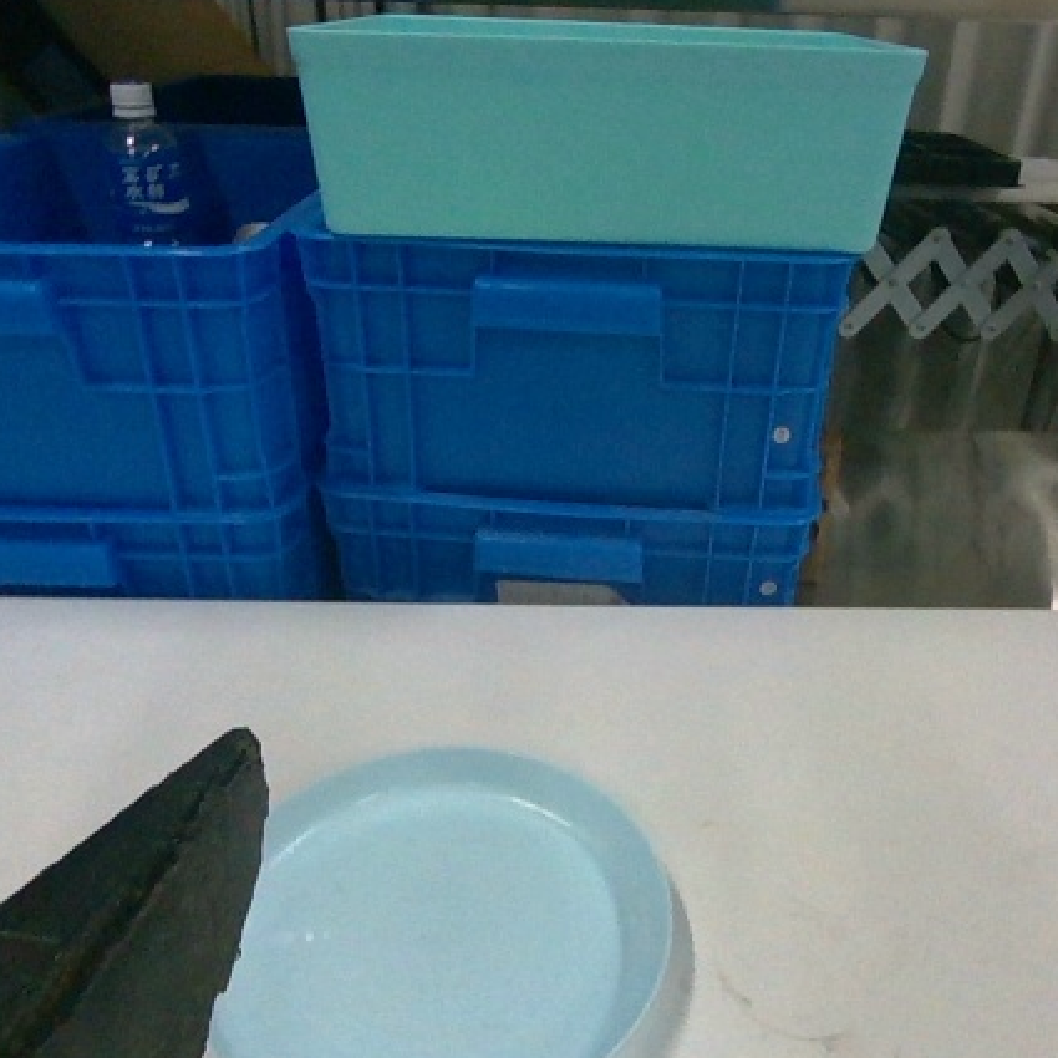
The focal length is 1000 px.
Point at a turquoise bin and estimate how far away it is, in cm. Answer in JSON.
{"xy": [608, 128], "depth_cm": 50.1}
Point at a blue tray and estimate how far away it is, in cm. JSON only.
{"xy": [449, 934], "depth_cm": 39.0}
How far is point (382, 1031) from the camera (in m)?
0.354
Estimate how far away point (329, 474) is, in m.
0.613
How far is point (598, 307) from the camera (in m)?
0.541
